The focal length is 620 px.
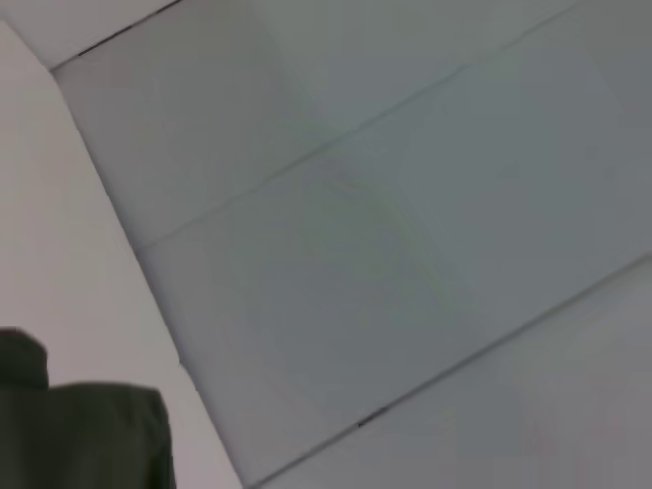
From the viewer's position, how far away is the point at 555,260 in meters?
0.794

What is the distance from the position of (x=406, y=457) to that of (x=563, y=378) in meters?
0.209

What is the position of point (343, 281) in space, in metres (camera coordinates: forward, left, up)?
(0.837, -0.034, -0.045)

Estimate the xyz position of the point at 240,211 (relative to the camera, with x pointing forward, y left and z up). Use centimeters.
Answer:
(90.4, 11.4, 5.5)

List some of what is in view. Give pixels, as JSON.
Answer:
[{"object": "shirt", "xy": [82, 437]}]

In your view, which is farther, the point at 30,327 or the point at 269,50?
the point at 269,50

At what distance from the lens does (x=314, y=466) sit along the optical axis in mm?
760

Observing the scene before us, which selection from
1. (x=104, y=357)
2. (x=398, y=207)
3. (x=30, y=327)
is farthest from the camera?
(x=398, y=207)

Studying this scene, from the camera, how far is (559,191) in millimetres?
825

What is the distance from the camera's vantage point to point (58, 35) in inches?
39.77

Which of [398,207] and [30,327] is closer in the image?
[30,327]

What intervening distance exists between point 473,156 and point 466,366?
0.961ft

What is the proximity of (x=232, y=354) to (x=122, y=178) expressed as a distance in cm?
33.8

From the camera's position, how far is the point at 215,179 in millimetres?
931

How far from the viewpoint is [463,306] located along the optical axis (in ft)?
2.612

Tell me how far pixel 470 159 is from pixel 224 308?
1.306 feet

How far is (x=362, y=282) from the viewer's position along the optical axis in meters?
0.832

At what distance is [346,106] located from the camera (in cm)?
93.7
